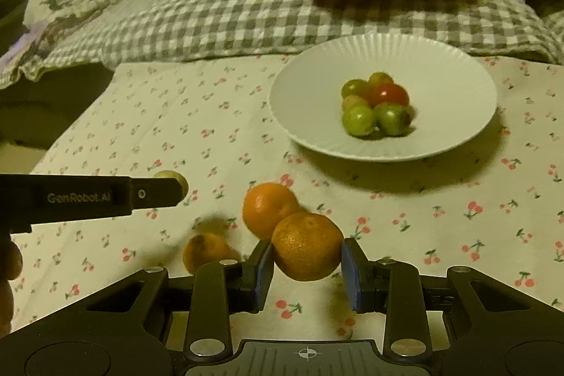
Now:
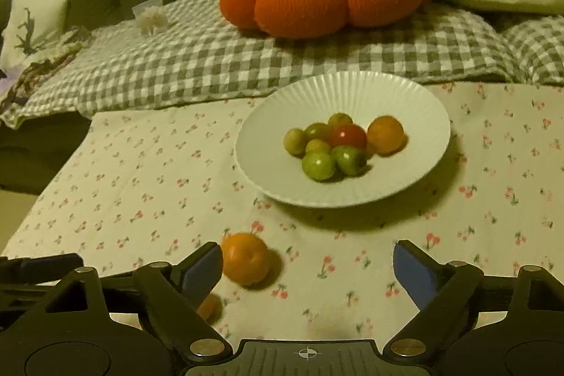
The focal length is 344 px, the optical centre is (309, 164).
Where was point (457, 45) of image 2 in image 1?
[500, 21]
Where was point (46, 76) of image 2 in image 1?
[71, 30]
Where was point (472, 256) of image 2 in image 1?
[516, 231]
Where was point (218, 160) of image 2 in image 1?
[248, 111]
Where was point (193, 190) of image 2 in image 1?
[218, 141]
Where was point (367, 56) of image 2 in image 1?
[408, 22]
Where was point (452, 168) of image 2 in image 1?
[495, 139]
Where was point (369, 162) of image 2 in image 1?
[412, 123]
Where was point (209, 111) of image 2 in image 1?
[240, 65]
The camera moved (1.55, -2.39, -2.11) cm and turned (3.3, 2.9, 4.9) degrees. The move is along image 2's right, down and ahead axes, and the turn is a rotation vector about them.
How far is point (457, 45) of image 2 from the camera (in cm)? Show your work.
Match in image 1: (500, 21)
Lens distortion: too large to triangulate
Depth ≈ 41.9 cm
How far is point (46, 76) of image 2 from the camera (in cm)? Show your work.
Match in image 1: (71, 30)
Lens distortion: too large to triangulate
Depth ≈ 73.6 cm
